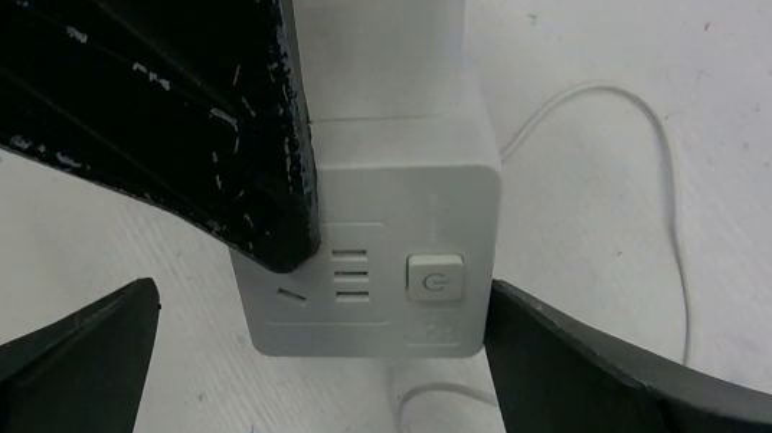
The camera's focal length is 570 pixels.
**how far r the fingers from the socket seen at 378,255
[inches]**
Approx. 1.3 inches.

